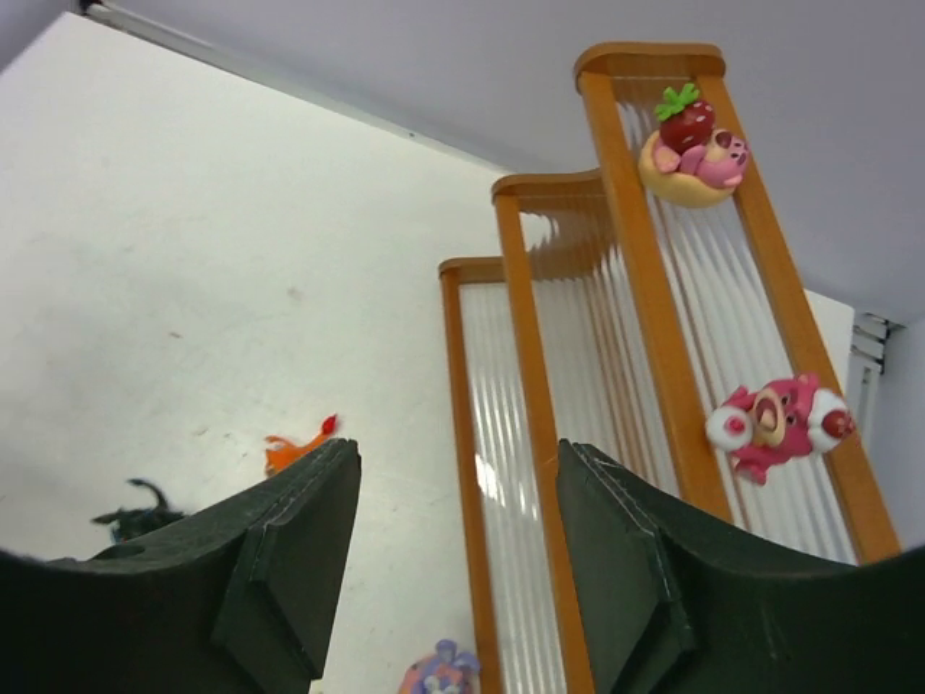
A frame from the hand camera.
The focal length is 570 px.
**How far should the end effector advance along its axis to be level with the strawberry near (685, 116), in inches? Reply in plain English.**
The forward offset of the strawberry near (685, 116) from the gripper's fingertips along the approach axis is 8.9 in.

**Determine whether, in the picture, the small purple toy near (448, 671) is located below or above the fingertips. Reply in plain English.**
The small purple toy near (448, 671) appears below the fingertips in the picture.

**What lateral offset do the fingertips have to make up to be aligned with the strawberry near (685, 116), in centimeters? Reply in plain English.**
To line the gripper up with the strawberry near (685, 116), it needs to move 13.2 cm to the right.

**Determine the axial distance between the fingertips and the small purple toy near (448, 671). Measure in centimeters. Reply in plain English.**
Ignoring sideways offset, the small purple toy near (448, 671) is ahead of the fingertips along the gripper's pointing direction by 1.1 cm.

